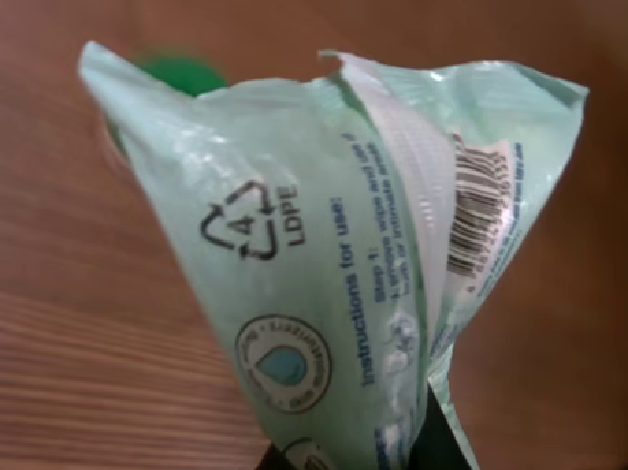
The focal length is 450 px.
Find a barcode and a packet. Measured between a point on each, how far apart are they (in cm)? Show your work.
Barcode: at (482, 163), depth ~ 9.8 cm
Packet: at (348, 186), depth ~ 7.8 cm
Difference in the image plane ~ 3.0 cm
Depth difference = 9.8 - 7.8 = 2.0 cm
Total distance = sqrt(difference in the image plane**2 + depth difference**2) = sqrt(3.0**2 + 2.0**2) = 3.6 cm
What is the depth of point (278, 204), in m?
0.075
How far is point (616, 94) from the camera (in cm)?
64.7
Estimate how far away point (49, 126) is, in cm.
27.0
